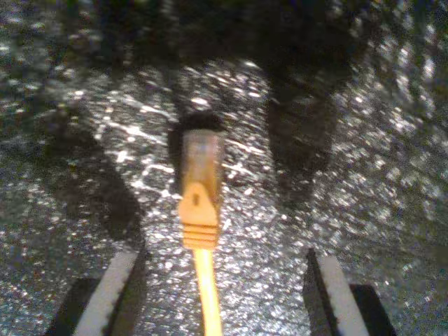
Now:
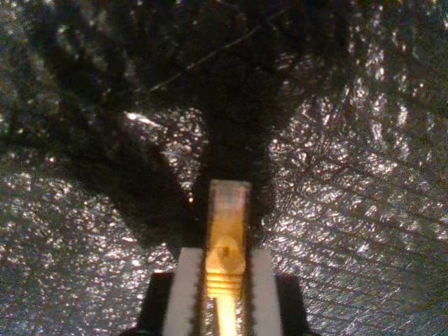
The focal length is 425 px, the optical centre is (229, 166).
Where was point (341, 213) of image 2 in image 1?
[362, 172]
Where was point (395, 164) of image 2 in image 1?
[417, 120]
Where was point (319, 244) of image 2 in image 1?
[339, 205]
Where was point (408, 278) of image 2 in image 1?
[429, 248]
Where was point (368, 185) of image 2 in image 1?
[390, 142]
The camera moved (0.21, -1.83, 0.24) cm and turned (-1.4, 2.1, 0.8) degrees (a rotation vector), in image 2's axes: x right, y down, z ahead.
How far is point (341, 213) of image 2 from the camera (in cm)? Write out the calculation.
Match in image 1: (362, 172)
Lens distortion: small
With the camera's turn undone = (362, 172) rotated by (1.4, -2.1, -0.8) degrees = (345, 160)
Parallax in y = 160 - 213 = -53 px
Pixels from centre = 160 - 166 = -6 px
Depth = (focal length * move down - pixels from centre * move ahead) / parallax = (425 * (-1.83) - (-6) * 0.24) / (-53) = (-777.75 - (-1.44)) / (-53) = -776.31 / (-53) = 14.6 cm
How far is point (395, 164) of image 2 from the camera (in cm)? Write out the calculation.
Match in image 1: (417, 120)
Lens distortion: small
With the camera's turn undone = (417, 120) rotated by (1.4, -2.1, -0.8) degrees = (398, 108)
Parallax in y = 108 - 164 = -56 px
Pixels from centre = 108 - 166 = -58 px
Depth = (focal length * move down - pixels from centre * move ahead) / parallax = (425 * (-1.83) - (-58) * 0.24) / (-56) = (-777.75 - (-13.92)) / (-56) = -763.83 / (-56) = 13.6 cm
